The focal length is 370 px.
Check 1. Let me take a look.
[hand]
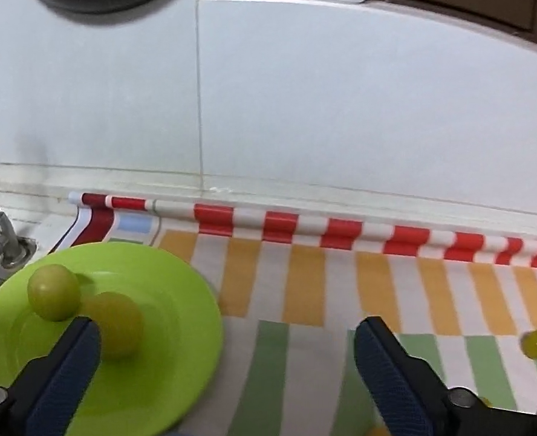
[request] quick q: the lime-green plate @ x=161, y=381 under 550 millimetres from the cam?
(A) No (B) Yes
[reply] (B)
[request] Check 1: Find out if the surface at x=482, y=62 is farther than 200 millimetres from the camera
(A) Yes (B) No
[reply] (A)
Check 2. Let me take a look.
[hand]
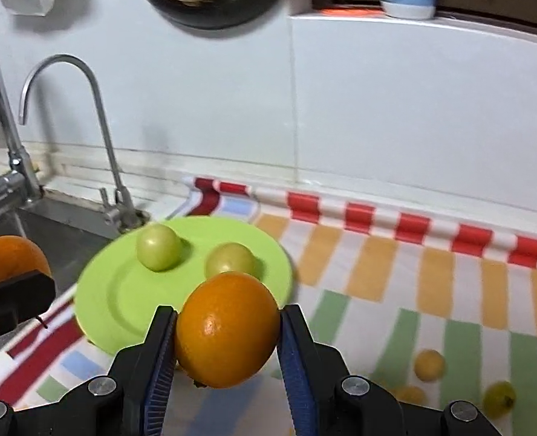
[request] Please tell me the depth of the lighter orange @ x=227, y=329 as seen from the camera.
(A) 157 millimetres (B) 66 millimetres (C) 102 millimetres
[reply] (C)
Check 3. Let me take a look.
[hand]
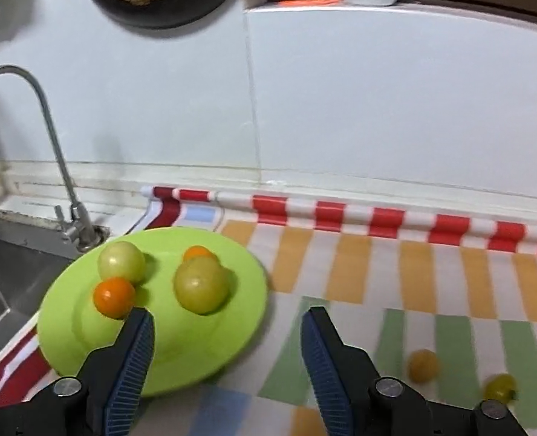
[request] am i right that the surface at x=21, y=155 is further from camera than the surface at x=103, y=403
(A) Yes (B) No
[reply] (A)
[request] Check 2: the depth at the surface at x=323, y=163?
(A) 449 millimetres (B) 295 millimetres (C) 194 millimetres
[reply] (A)
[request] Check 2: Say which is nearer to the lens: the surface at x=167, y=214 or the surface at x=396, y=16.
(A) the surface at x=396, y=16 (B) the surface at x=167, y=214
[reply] (A)
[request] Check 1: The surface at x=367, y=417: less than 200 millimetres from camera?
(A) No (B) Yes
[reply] (A)
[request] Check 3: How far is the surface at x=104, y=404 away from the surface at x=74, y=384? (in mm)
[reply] 9 millimetres
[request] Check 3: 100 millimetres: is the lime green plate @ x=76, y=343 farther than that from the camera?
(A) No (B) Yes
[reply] (B)
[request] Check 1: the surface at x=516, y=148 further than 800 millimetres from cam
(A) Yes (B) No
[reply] (B)
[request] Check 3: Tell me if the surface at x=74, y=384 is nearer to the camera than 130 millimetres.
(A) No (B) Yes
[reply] (B)
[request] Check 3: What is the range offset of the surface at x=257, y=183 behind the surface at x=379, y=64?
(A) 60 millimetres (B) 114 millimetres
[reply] (B)
